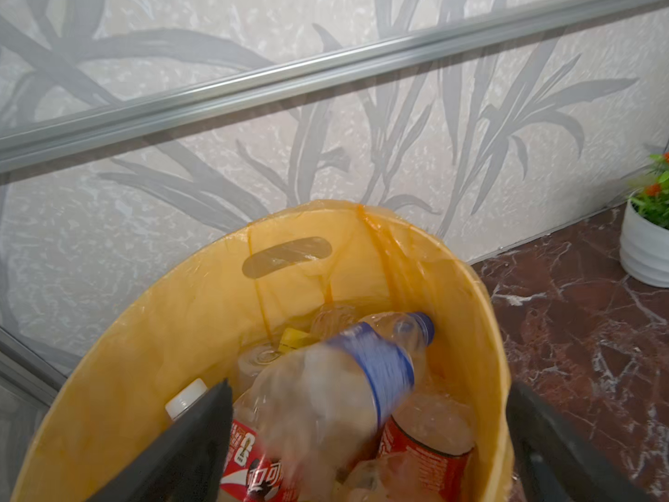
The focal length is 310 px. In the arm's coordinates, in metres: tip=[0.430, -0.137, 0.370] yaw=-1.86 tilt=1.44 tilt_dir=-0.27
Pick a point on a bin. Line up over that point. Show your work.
Bin: pixel (328, 251)
Spot straight below the gripper: below the image
Error right in the image ≈ -0.051 m
Error up in the image ≈ 0.190 m
Image right, in the arm's axes = (cos(yaw), sin(yaw)) = (cos(-1.86), sin(-1.86)) = (-0.285, -0.958)
Image up, in the arm's axes = (-sin(yaw), cos(yaw)) = (0.958, -0.285)
Move = error right × image right + error up × image up = -0.051 × (-0.285, -0.958) + 0.190 × (0.958, -0.285) = (0.197, -0.005) m
Target = tip + move = (0.430, -0.137) + (0.197, -0.005) = (0.627, -0.142) m
Length of the move = √(0.197² + (-0.005)²) = 0.197 m
Lined up already (within 0.02 m)? 0.197 ≥ 0.02, so no
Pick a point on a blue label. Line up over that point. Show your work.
Blue label: pixel (386, 366)
Spot straight below the gripper: below the image
Error right in the image ≈ 0.000 m
Error up in the image ≈ 0.063 m
Image right, in the arm's axes = (cos(yaw), sin(yaw)) = (cos(-1.86), sin(-1.86)) = (-0.285, -0.958)
Image up, in the arm's axes = (-sin(yaw), cos(yaw)) = (0.958, -0.285)
Move = error right × image right + error up × image up = 0.000 × (-0.285, -0.958) + 0.063 × (0.958, -0.285) = (0.060, -0.018) m
Target = tip + move = (0.430, -0.137) + (0.060, -0.018) = (0.490, -0.155) m
Length of the move = √(0.060² + (-0.018)²) = 0.063 m
Lined up already (within 0.02 m)? 0.063 ≥ 0.02, so no
